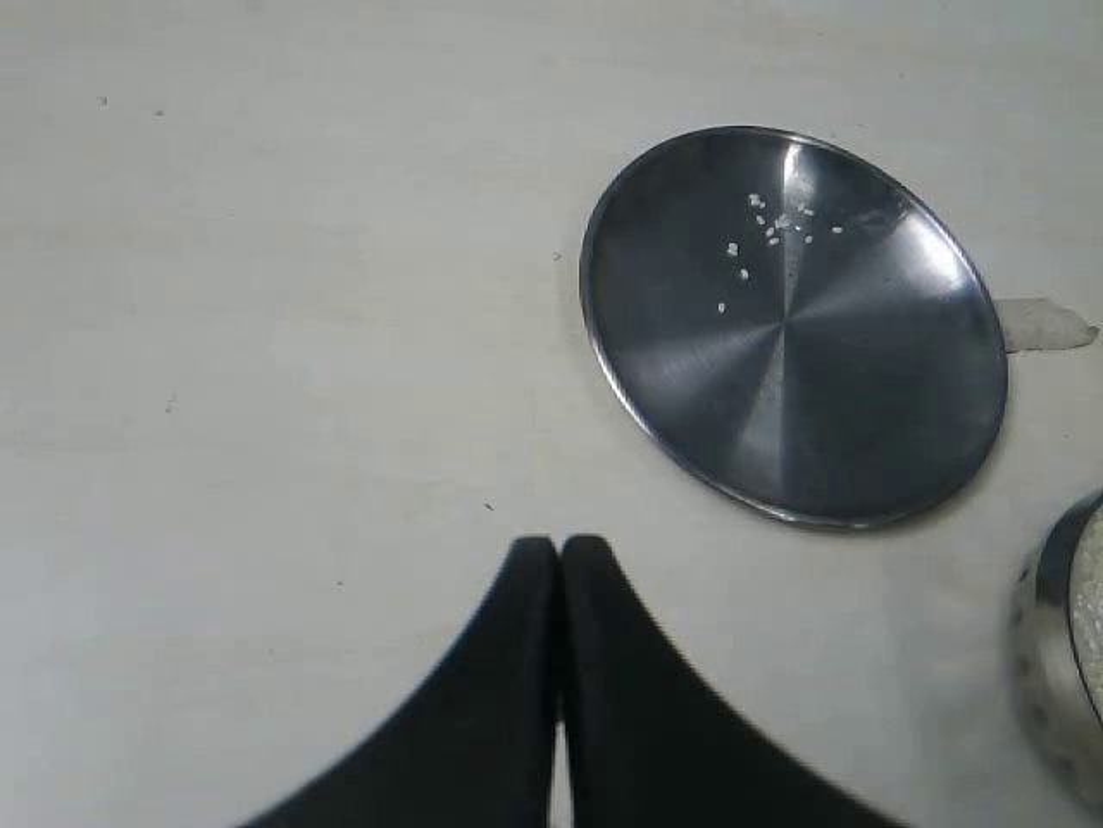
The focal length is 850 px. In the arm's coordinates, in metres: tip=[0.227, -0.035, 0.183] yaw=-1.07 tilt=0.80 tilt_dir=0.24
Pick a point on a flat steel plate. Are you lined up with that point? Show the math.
Flat steel plate: pixel (793, 330)
Spot straight below the gripper: (410, 683)
Error right in the image ≈ 0.163 m
Error up in the image ≈ 0.152 m
Image right, in the arm's axes = (cos(yaw), sin(yaw)) = (cos(-1.07), sin(-1.07)) = (0.480, -0.877)
Image up, in the arm's axes = (-sin(yaw), cos(yaw)) = (0.877, 0.480)
Move = error right × image right + error up × image up = 0.163 × (0.480, -0.877) + 0.152 × (0.877, 0.480) = (0.212, -0.070) m
Goal = tip + move = (0.227, -0.035) + (0.212, -0.070) = (0.439, -0.105) m
Distance to move = √(0.212² + (-0.070)²) = 0.223 m
Lined up (within 0.02 m)? 0.223 ≥ 0.02, so no
